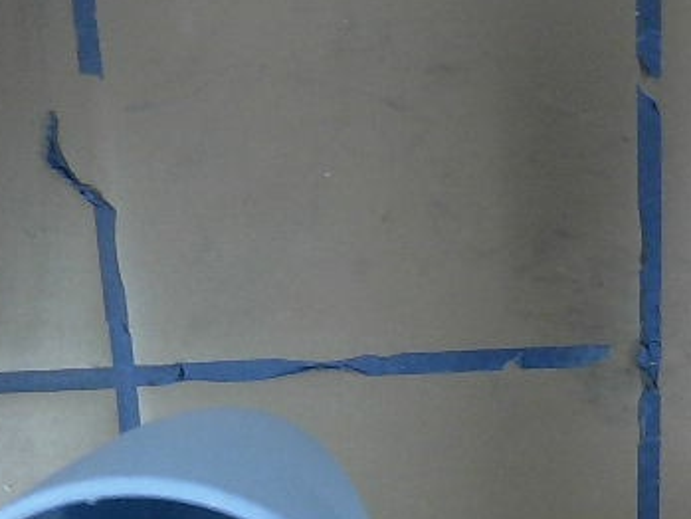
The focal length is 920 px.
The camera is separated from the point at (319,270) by 405 mm.
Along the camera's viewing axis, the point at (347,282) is 405 mm out.
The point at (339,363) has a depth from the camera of 410 mm.
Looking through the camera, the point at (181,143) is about 402 mm away.
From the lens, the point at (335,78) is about 396 mm away.
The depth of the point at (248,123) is 400 mm.
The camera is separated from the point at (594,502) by 412 mm.
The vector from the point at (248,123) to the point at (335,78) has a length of 42 mm.
